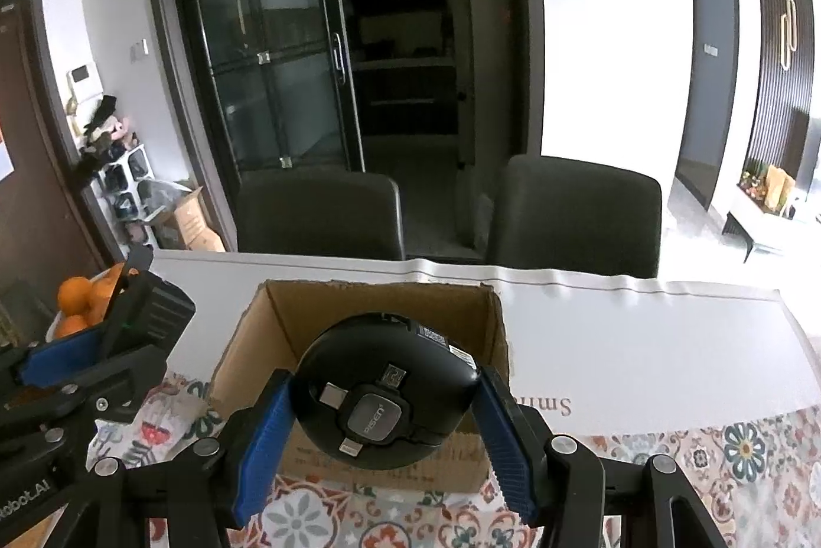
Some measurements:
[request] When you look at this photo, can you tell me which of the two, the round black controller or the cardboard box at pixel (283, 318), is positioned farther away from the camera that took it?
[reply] the cardboard box
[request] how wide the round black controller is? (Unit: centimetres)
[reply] approximately 5.3 centimeters
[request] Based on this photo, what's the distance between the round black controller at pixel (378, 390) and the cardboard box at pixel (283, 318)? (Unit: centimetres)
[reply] approximately 31.4 centimeters
